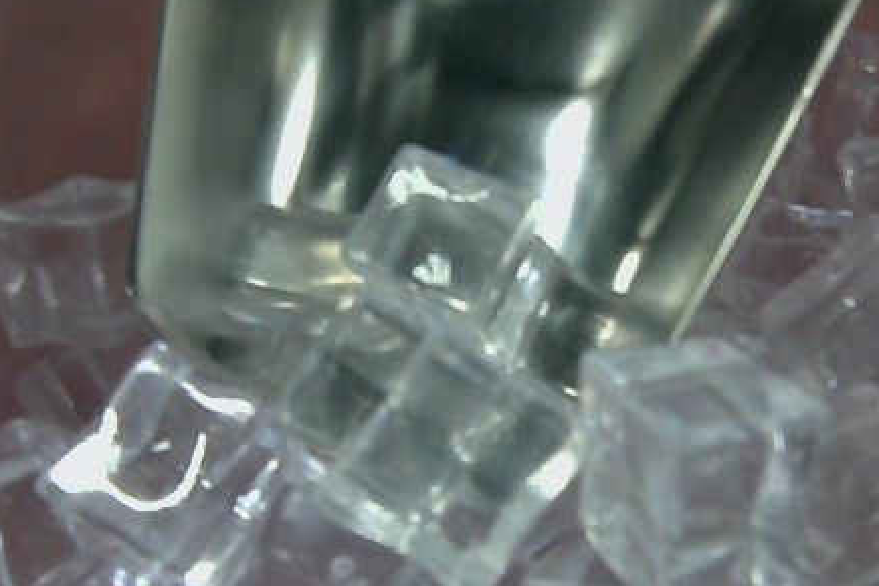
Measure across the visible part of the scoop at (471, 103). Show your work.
Physical size ≈ 9.7 cm
Edge pixels: (152, 103), (805, 103)
Size in the image = 805 - 152 = 653 px
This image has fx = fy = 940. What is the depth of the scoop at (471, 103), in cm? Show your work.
Depth = focal length × physical size / size in the image = 940 × 9.7 / 653 = 14.0 cm
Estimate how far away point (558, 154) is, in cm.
15.1
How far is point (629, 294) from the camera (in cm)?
14.8
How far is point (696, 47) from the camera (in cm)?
14.5
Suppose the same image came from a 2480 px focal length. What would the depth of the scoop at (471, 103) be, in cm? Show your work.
Depth = focal length × physical size / size in the image = 2480 × 9.7 / 653 = 36.8 cm
